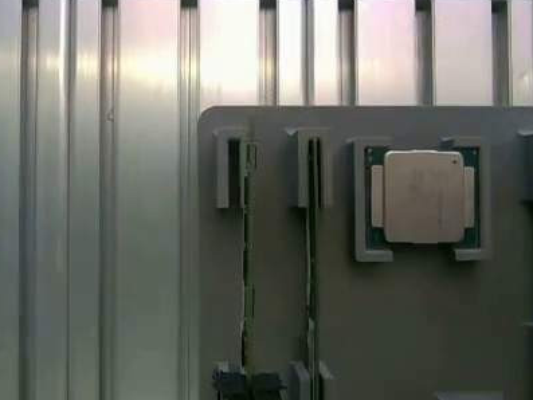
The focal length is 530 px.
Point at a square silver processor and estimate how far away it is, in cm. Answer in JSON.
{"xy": [418, 189], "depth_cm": 24.4}
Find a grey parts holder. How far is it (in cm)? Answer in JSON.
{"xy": [420, 324], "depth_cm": 25.6}
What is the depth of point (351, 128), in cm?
25.8
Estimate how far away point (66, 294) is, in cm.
26.1
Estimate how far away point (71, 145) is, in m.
0.263
